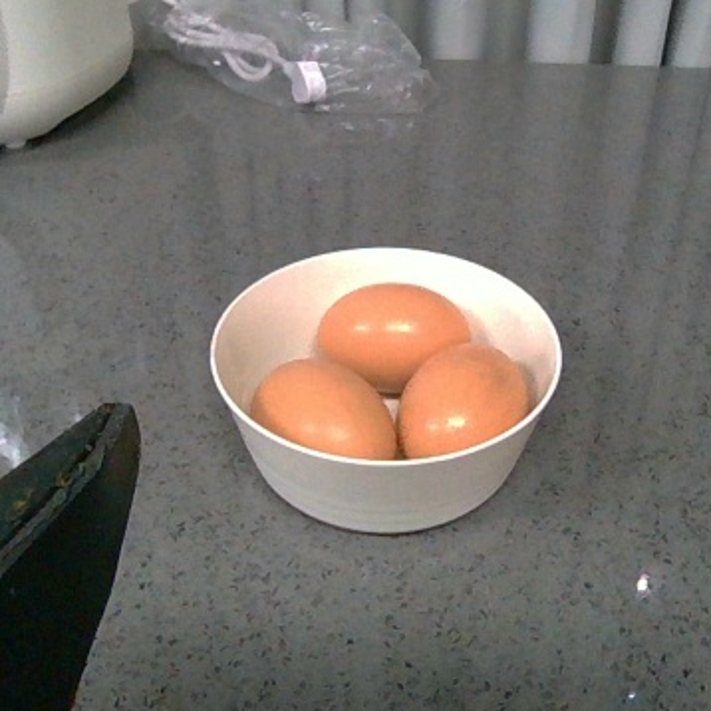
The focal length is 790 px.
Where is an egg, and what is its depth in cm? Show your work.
Location: (467, 394)
Edge pixels: (397, 418), (525, 375)
Span in pixels = sqrt((525 - 397)**2 + (418 - 375)**2) = 135 px
Physical span ~ 4.6 cm
Distance = focal length * physical span / span in pixels = 790 * 4.6 / 135 = 26.9 cm
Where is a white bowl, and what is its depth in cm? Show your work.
Location: (265, 330)
Edge pixels: (228, 306), (519, 452)
Span in pixels = sqrt((519 - 228)**2 + (452 - 306)**2) = 326 px
Physical span ~ 11.3 cm
Distance = focal length * physical span / span in pixels = 790 * 11.3 / 326 = 27.4 cm
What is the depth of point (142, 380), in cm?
32.3
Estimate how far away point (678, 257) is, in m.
0.415
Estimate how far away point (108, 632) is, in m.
0.228
